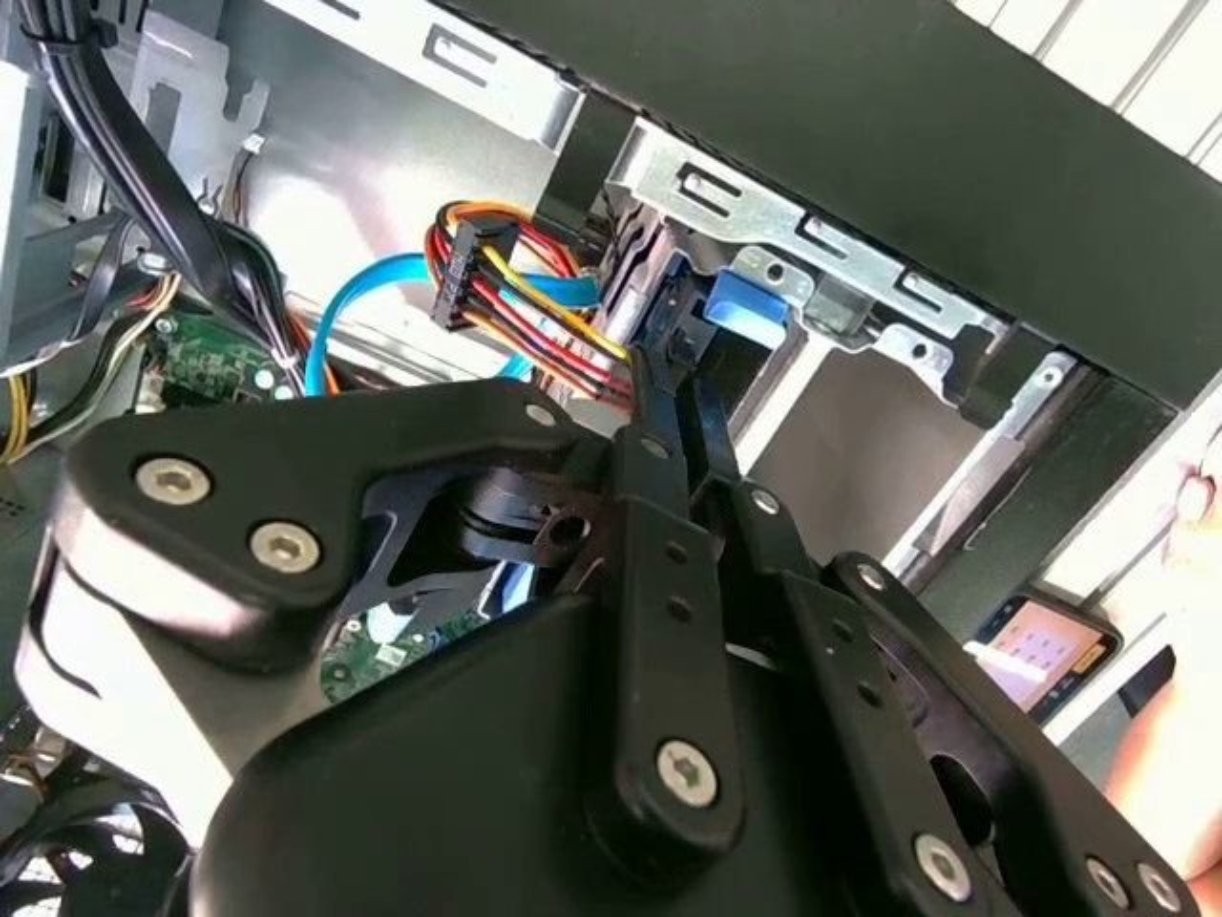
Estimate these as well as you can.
range to the blue rail	0.149 metres
the blue rail actual length	0.017 metres
